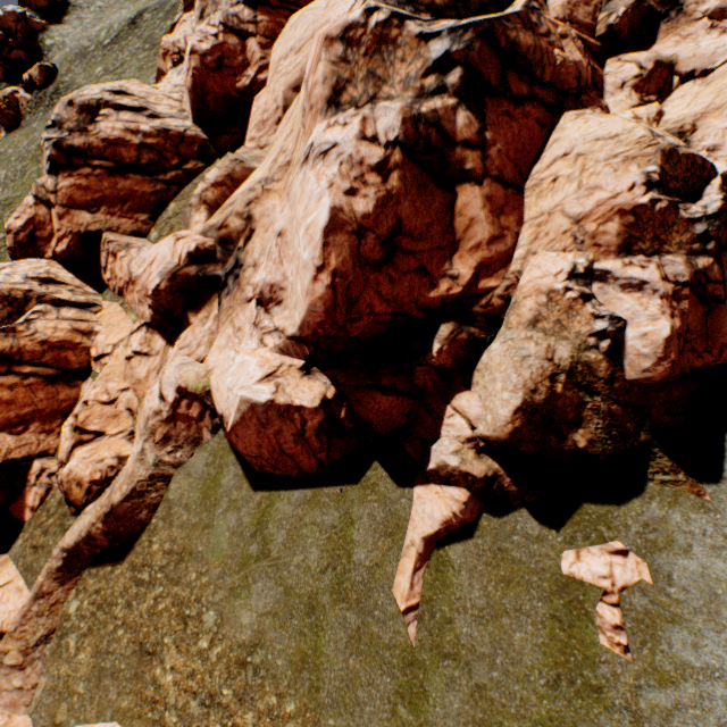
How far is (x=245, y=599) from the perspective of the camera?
38.9 ft

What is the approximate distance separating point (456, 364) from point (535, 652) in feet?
23.6

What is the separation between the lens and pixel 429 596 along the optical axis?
31.3 ft

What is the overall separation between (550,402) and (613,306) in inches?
107

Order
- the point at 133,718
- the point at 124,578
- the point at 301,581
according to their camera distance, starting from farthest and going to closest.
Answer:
the point at 124,578, the point at 133,718, the point at 301,581

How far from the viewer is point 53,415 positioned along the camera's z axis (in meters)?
20.4

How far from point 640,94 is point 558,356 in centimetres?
1026

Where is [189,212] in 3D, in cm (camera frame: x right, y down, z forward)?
(-957, -826, 1995)

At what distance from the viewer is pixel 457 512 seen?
9.69 m

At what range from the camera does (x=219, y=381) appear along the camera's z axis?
46.2 feet

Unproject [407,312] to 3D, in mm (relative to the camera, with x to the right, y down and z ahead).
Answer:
(1322, -1529, 10992)

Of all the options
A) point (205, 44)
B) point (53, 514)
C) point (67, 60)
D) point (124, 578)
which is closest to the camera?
point (124, 578)

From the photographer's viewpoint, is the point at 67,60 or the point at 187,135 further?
the point at 67,60

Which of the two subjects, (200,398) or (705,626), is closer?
(705,626)

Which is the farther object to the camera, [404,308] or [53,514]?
[53,514]

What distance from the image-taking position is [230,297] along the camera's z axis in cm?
1677

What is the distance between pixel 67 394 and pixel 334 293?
20042 mm

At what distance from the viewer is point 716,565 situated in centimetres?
773

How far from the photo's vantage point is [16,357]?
20.2 m

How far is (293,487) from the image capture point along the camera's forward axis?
12.6 meters

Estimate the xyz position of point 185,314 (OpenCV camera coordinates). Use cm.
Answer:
(-876, -244, 1792)

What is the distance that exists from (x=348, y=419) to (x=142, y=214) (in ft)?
80.1

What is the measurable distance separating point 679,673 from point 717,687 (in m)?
0.58
